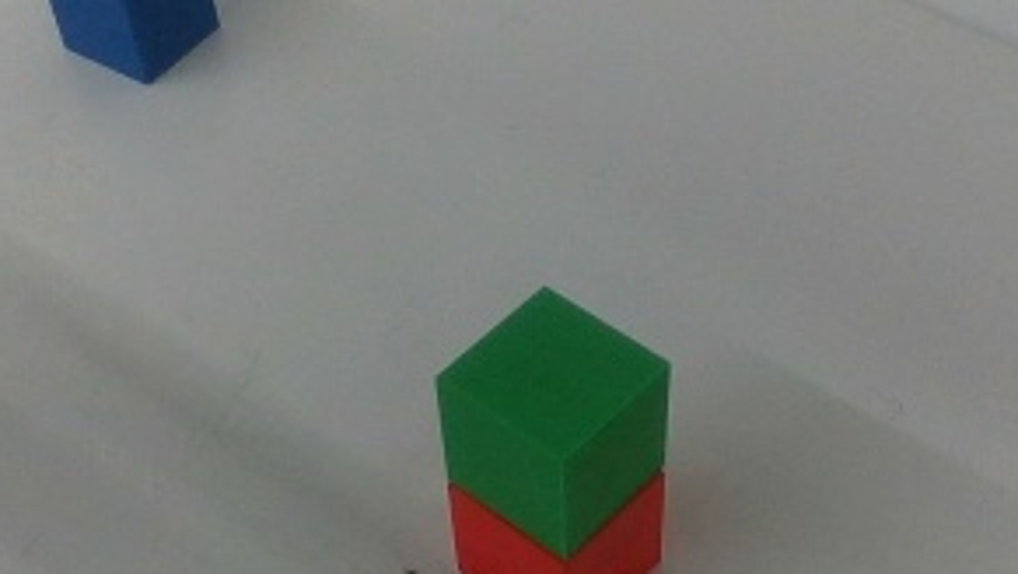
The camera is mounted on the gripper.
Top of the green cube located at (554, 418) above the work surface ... 11 cm
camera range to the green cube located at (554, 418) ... 44 cm
